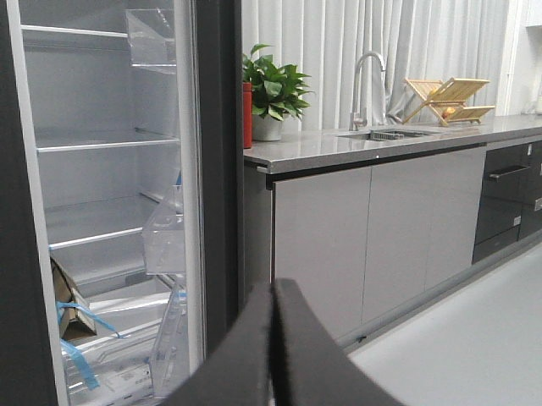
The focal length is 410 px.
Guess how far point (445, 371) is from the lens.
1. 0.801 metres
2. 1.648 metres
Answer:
2
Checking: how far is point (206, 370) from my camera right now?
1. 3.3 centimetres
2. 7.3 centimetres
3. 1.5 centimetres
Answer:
2
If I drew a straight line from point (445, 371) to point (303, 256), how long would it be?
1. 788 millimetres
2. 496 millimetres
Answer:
1
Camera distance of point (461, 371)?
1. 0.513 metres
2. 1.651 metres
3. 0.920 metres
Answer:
2
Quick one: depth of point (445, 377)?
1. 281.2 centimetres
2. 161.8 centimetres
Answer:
2
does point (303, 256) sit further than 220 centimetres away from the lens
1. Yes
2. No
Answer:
2
